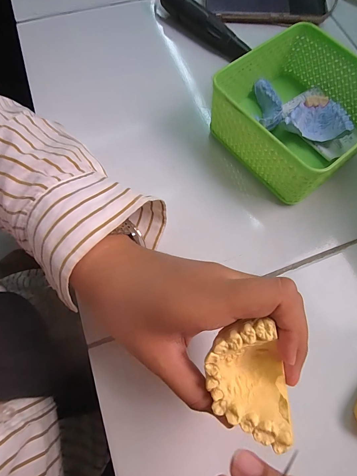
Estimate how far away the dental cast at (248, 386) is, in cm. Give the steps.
Edge pixels: (258, 318), (280, 454)
Real size ≈ 7.3 cm
Apparent size = √((280 − 258)² + (454 − 318)²) = 138 px
Focal length ≈ 260 px
Depth = focal length × real size ÷ apparent size = 260 × 7.3 ÷ 138 = 13.8 cm
